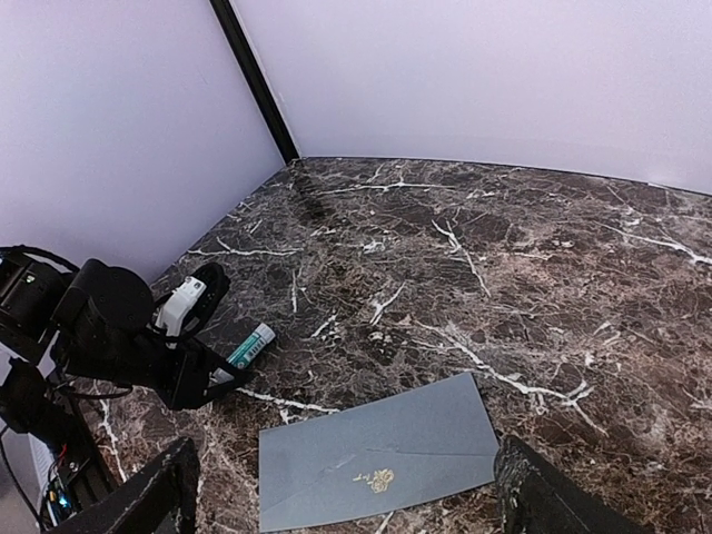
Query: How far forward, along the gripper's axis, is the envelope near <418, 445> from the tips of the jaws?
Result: 142 millimetres along the approach axis.
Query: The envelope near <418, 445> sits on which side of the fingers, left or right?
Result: Right!
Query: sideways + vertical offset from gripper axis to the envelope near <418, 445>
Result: Go 62 millimetres right and 178 millimetres down.
